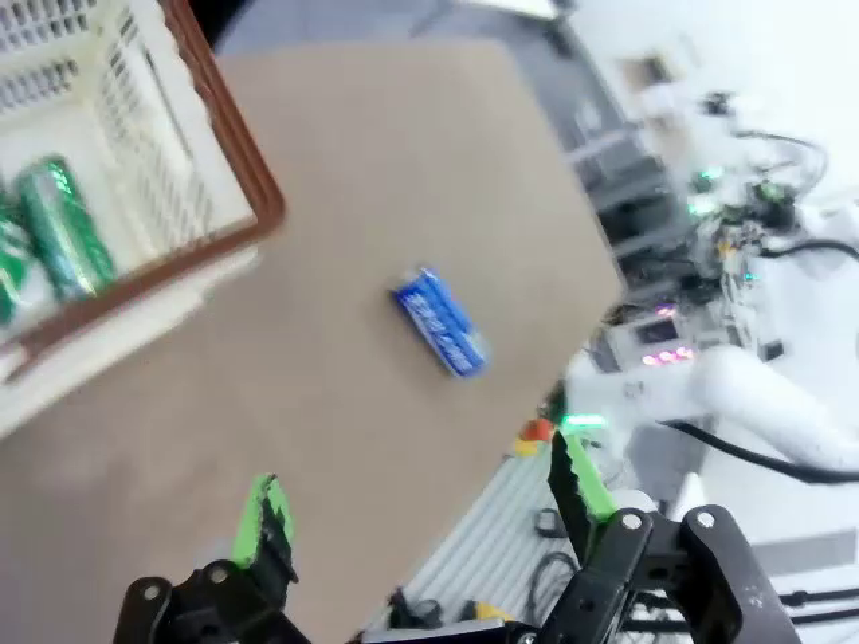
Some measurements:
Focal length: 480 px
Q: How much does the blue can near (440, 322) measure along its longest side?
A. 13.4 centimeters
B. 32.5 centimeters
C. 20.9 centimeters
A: A.
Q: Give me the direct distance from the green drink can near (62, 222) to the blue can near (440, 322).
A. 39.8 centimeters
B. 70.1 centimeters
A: A.
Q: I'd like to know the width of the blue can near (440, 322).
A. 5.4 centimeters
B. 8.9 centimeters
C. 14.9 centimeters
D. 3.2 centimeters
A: A.
